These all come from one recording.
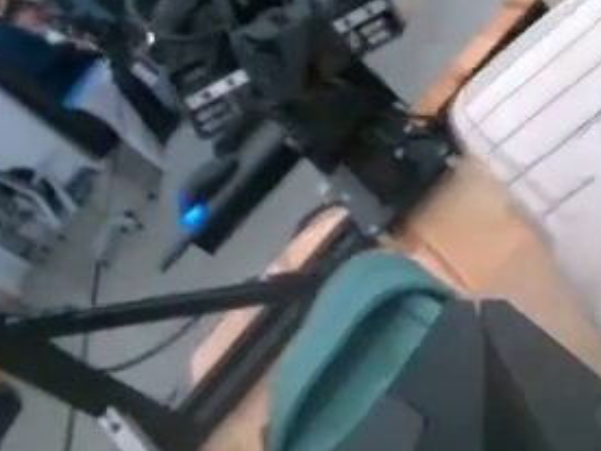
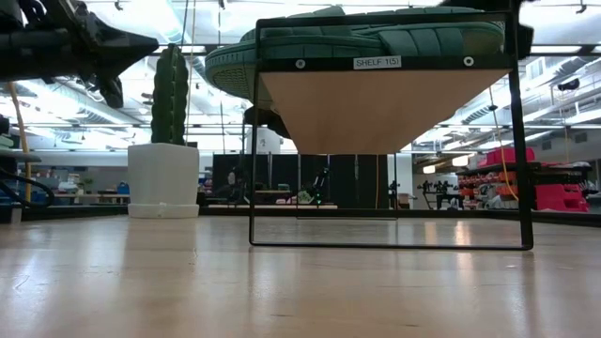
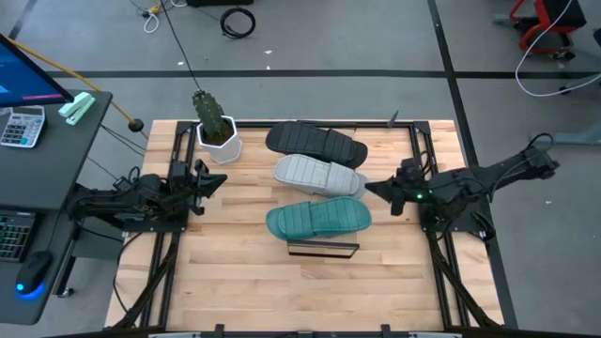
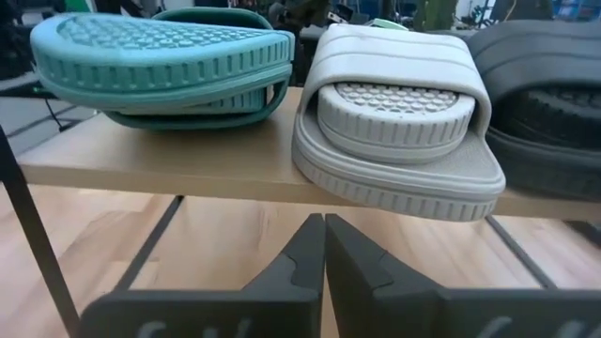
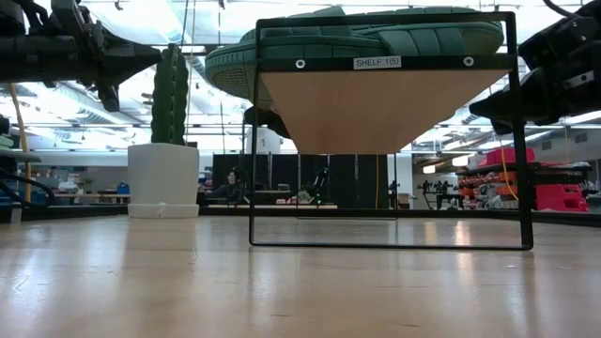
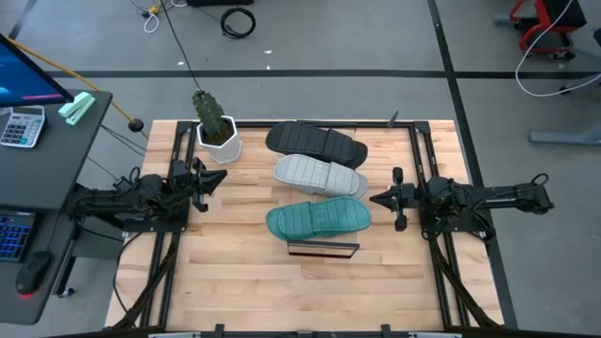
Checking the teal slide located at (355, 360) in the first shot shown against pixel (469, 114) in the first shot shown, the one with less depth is the teal slide located at (355, 360) in the first shot shown.
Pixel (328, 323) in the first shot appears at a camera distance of 30.6 centimeters.
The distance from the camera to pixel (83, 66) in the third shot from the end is 9.3 centimeters.
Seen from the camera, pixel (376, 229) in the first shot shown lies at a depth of 75.8 centimeters.
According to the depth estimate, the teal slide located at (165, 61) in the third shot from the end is 9.8 centimeters from the camera.
